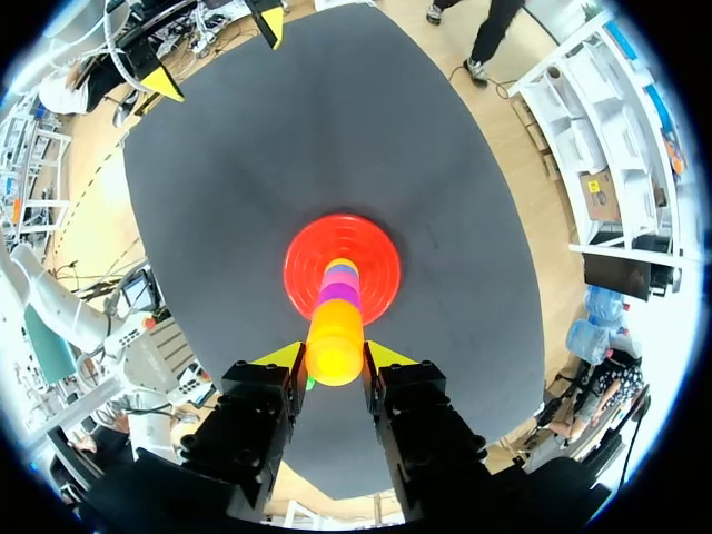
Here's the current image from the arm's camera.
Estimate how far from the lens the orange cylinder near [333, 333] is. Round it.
Approx. 5 in
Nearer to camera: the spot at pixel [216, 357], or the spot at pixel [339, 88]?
The spot at pixel [339, 88]
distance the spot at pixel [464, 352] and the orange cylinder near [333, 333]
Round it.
Approx. 15 in
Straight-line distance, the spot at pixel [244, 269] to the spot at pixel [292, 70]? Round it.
Approx. 14 in
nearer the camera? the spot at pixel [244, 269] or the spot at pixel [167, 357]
The spot at pixel [244, 269]
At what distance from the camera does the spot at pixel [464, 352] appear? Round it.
Approx. 15 in
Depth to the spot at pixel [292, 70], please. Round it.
Approx. 12 in
